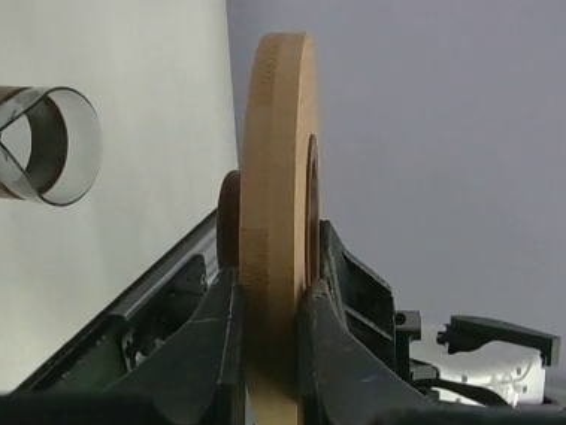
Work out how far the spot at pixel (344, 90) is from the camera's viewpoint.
85.1 centimeters.
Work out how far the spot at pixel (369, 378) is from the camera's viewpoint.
8.3 centimeters.
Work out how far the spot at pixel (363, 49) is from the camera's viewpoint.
81.8 centimeters.
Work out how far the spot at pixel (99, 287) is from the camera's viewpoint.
60.1 centimeters.
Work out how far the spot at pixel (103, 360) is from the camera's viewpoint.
61.8 centimeters.
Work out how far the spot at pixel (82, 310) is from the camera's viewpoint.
58.2 centimeters.
